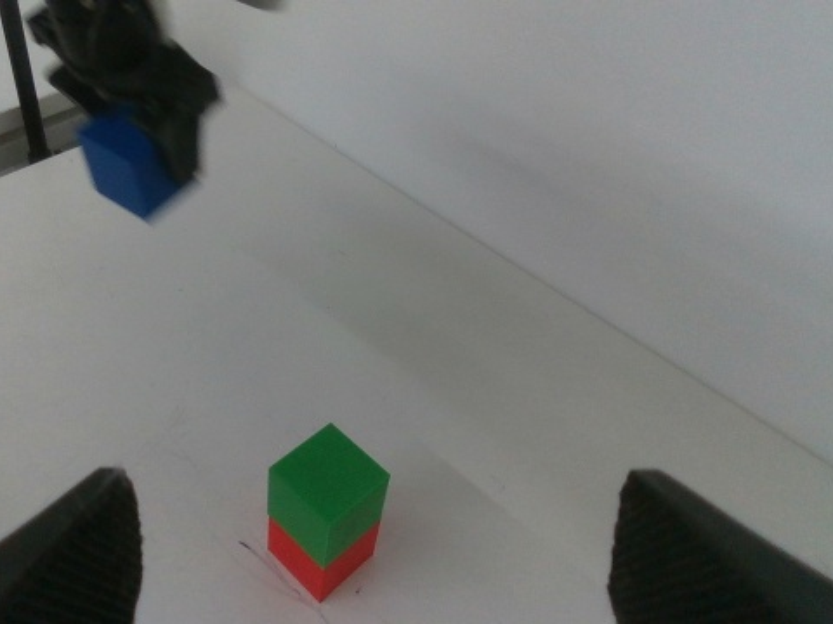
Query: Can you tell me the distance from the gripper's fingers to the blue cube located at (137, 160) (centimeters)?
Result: Right now, the blue cube located at (137, 160) is 35.5cm from the gripper tips.
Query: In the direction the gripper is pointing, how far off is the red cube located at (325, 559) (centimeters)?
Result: Moving straight along its axis, the tool tip reaches the level of the red cube located at (325, 559) after 26.7cm.
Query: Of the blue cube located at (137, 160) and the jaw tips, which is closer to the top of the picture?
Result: The blue cube located at (137, 160) is closer to the top edge than the jaw tips.
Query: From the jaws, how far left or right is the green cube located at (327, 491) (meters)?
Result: The lateral shift required before the jaws line up with the green cube located at (327, 491) is 0.013m left.
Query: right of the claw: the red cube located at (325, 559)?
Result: nope
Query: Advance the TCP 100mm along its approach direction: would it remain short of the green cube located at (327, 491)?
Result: yep
